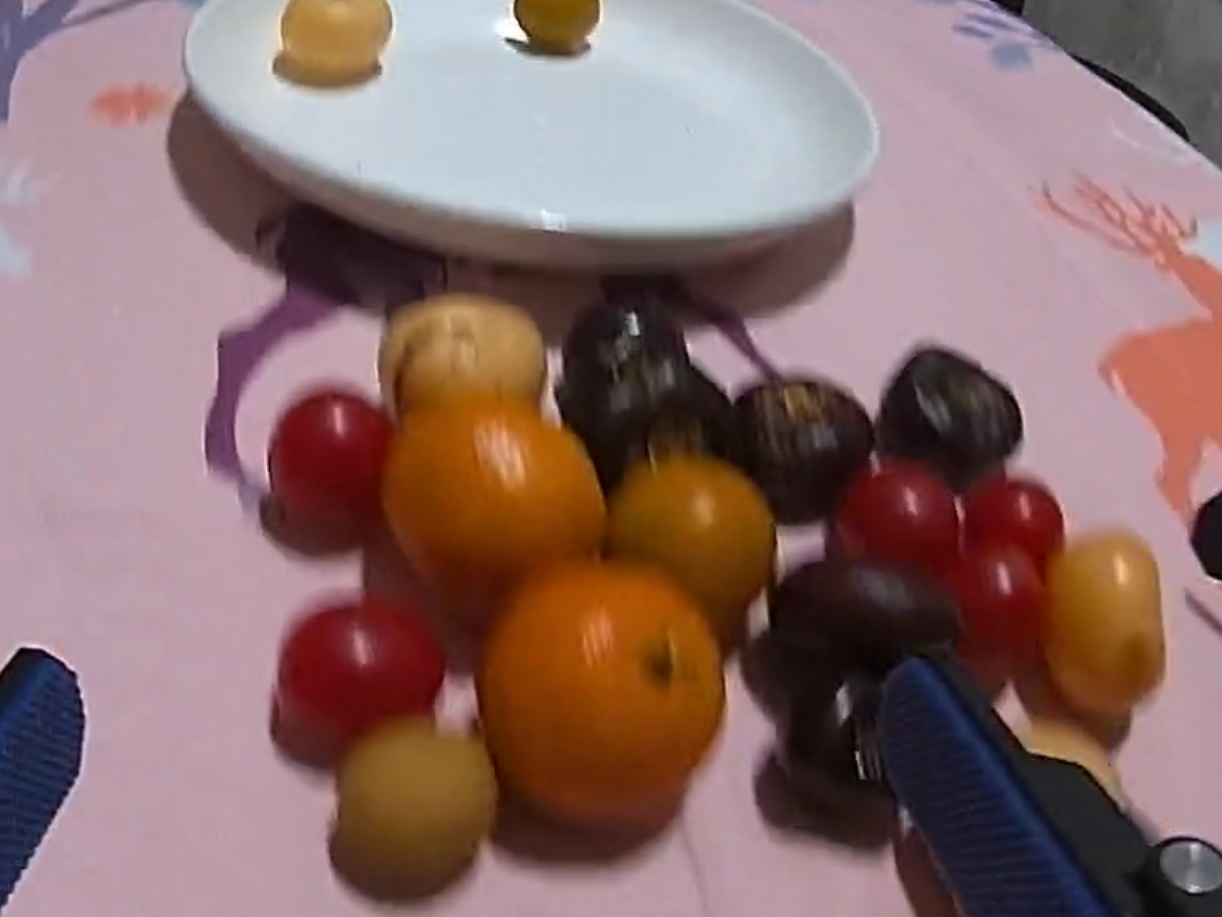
The red tomato near (365, 664) width? Answer in centimeters.
3.2 cm

which is deeper the white plate or the red tomato near (365, 664)
The white plate

Tell me how far it is between the white plate near (694, 138) and the red tomato near (365, 664). Answer in centimeters.
26.9 cm

